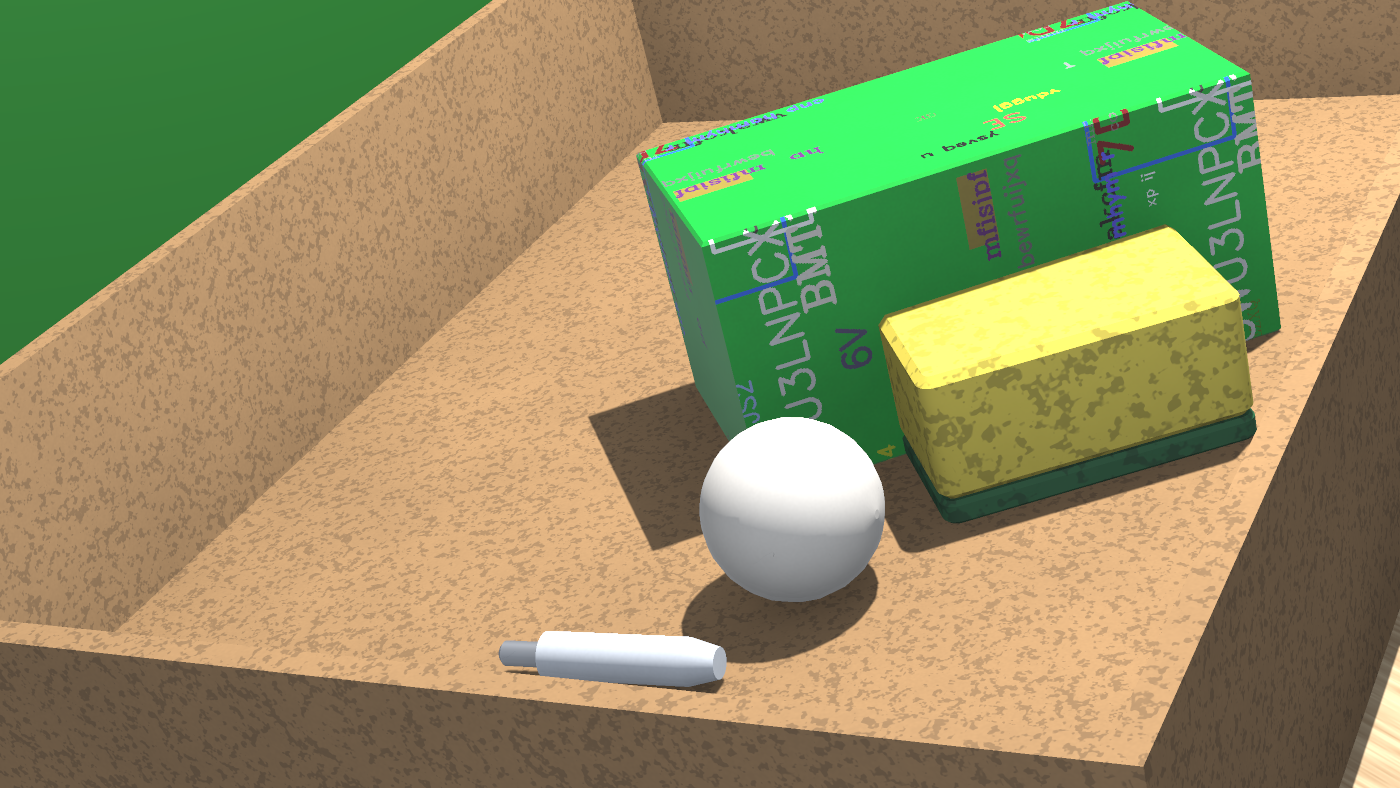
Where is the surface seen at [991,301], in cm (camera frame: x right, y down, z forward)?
(6.6, -2.1, 50.7)

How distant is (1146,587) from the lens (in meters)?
0.461

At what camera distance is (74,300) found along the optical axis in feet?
3.515

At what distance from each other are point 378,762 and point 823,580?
0.129 meters

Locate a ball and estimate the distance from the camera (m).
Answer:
(792, 509), 0.461 m

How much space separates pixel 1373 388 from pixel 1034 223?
0.383 ft

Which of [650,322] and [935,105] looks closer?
[935,105]

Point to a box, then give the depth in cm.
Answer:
(945, 205), 50.6 cm

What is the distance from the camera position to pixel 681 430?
56.7 cm

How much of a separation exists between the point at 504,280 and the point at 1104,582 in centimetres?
26.7

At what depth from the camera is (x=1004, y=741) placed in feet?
1.015

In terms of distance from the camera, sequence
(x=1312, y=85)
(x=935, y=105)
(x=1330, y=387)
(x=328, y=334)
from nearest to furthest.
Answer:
(x=1330, y=387) < (x=935, y=105) < (x=328, y=334) < (x=1312, y=85)

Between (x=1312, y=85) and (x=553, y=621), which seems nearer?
(x=553, y=621)

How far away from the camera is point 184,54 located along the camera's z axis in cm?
106.2

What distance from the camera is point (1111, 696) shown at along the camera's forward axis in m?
0.431

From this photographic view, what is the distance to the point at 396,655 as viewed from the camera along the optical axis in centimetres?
50.4

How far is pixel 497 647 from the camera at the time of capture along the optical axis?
0.497 metres

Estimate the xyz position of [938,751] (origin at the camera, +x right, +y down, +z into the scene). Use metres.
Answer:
(0.033, 0.050, 0.313)

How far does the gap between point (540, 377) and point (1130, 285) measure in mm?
182
